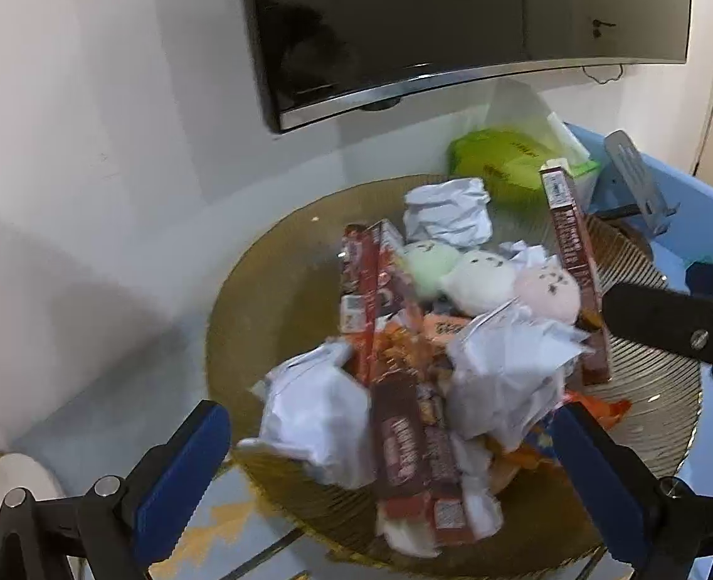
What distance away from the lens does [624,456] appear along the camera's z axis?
6.5 cm

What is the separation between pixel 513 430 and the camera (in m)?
0.141

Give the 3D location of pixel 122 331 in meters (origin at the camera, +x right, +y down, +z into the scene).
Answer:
(-0.189, 0.031, 0.267)

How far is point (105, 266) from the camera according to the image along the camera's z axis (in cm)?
23.8

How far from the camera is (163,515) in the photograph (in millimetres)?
65

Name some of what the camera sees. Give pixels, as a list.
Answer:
- long dark-red printed carton (414, 454)
- crumpled white paper balls (317, 420)
- round ribbed golden glass dish (242, 313)

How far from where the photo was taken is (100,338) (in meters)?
0.256

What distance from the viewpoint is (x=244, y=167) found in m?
0.257

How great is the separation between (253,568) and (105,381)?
184 millimetres

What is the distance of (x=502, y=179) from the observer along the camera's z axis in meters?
0.284

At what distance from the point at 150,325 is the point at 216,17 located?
0.749ft

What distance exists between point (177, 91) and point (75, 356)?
0.210 m

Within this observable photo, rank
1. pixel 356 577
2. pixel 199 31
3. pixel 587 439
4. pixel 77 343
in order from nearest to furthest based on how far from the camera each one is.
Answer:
pixel 587 439, pixel 356 577, pixel 199 31, pixel 77 343

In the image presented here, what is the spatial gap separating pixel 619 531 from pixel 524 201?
0.261 meters

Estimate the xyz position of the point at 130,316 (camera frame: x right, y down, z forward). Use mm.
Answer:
(-182, 20, 269)

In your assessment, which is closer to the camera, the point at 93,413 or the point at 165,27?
the point at 165,27

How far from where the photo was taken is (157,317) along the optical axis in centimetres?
27.9

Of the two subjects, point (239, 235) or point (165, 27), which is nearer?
point (165, 27)
